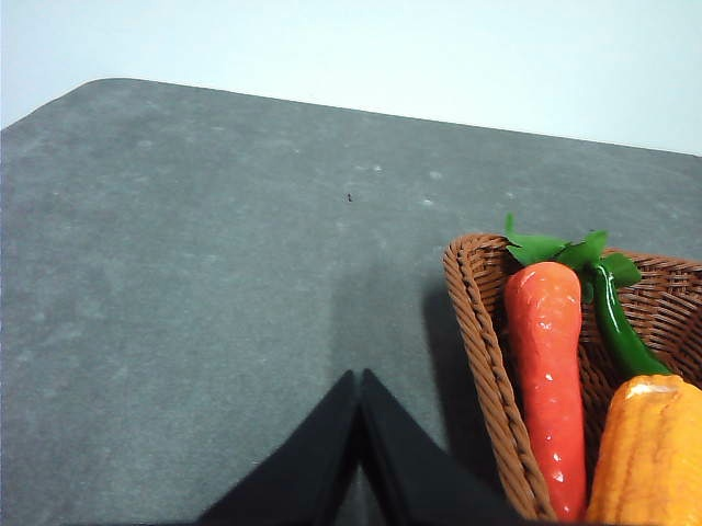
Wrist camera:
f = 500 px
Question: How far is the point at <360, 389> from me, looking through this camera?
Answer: 11.5 centimeters

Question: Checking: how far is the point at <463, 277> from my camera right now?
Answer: 27.1 centimeters

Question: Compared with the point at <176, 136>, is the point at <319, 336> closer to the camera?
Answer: Yes

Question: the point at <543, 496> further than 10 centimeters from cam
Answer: Yes

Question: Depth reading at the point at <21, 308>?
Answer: 29.8 centimeters

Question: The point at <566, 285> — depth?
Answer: 27.1 centimeters

